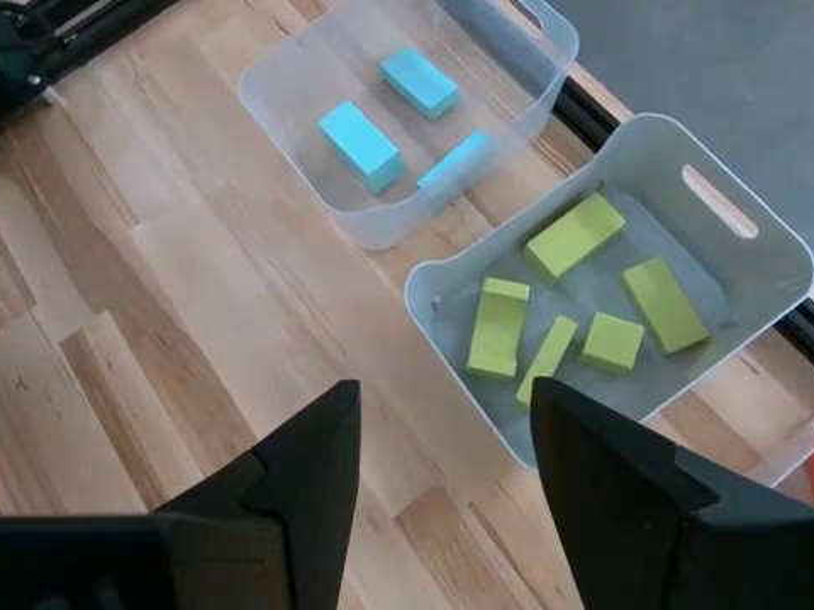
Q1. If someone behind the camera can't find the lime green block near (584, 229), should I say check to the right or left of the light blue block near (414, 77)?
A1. Right.

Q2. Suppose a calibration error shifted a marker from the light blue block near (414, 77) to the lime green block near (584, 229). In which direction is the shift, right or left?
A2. Right.

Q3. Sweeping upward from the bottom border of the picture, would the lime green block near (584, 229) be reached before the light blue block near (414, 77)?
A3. Yes.

